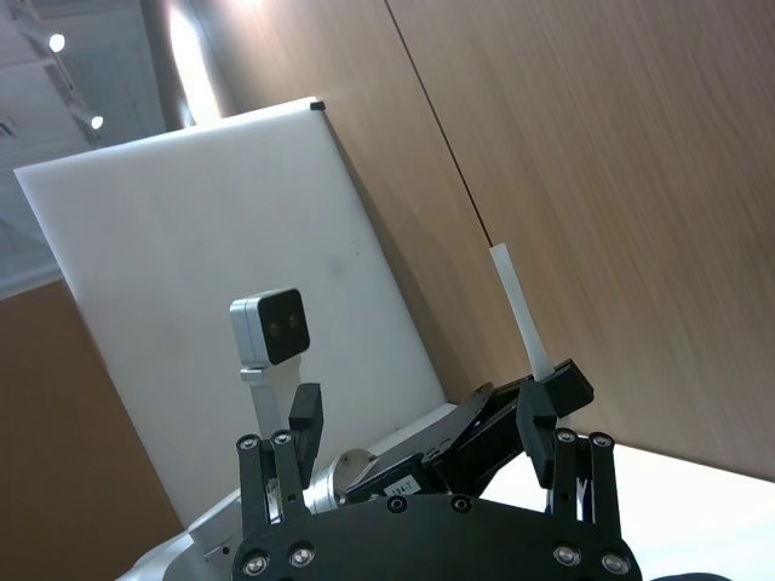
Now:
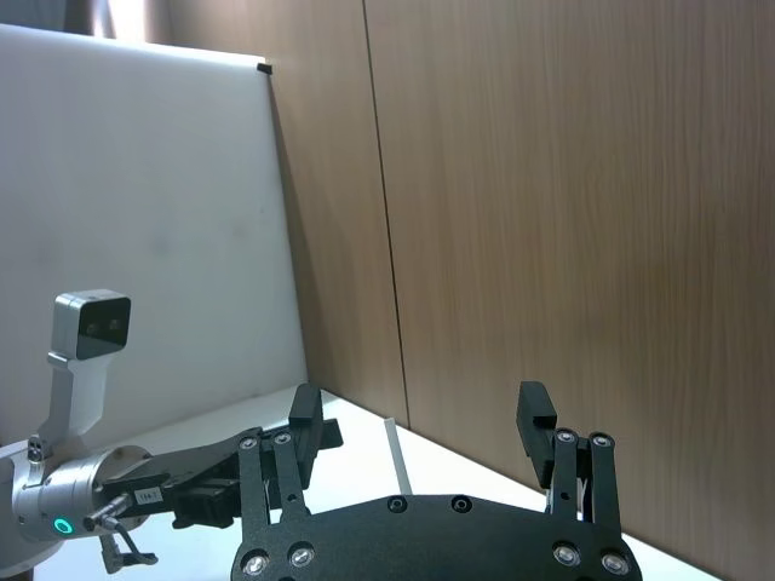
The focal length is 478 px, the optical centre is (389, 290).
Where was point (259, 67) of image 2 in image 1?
[312, 106]
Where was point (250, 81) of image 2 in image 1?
[307, 123]
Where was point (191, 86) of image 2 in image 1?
[257, 147]
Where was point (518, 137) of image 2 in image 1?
[594, 63]
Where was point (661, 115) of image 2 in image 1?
out of view
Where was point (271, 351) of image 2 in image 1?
[401, 380]
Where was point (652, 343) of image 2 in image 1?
out of view
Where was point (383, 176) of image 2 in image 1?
[457, 167]
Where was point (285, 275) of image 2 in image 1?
[394, 300]
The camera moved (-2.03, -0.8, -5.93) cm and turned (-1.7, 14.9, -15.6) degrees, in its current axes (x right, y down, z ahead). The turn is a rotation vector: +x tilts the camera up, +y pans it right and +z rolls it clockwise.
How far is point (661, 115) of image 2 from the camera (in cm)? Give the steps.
In image 1: out of view, so can't triangulate
Depth: about 38.8 cm
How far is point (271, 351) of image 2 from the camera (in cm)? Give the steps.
In image 1: (401, 380)
Lens distortion: small
With the camera's turn undone = (401, 380) rotated by (1.7, -14.9, 15.6) degrees = (253, 351)
Disparity in x = 253 - 271 = -18 px
Pixels from centre = 253 - 389 = -136 px
Depth = (focal length * move right - pixels from centre * move ahead) / disparity = (478 * (-2.03) - (-136) * (-5.93)) / (-18) = (-970.34 - 806.48) / (-18) = -1776.82 / (-18) = 98.7 cm
